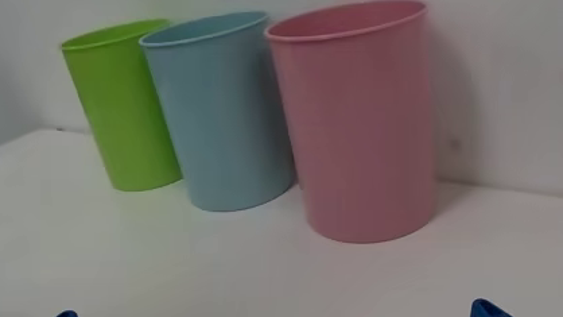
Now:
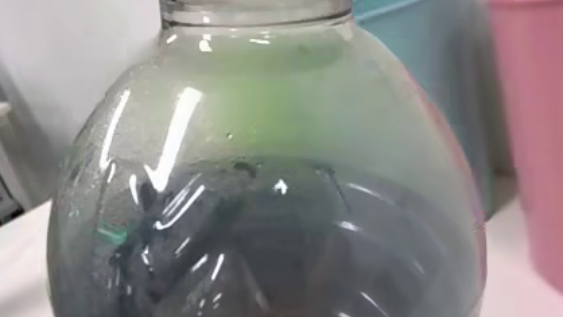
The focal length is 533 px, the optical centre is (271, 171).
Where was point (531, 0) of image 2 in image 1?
[285, 41]
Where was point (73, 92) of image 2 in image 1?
out of view
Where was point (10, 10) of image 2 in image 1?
out of view
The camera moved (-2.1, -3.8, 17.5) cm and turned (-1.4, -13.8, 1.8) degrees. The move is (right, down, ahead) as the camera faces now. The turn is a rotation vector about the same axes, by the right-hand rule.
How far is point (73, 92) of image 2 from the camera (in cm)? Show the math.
Same point in image 1: out of view, so can't triangulate
Depth ≈ 148.2 cm
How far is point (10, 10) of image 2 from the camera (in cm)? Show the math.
Same point in image 1: out of view, so can't triangulate
Depth ≈ 153.1 cm
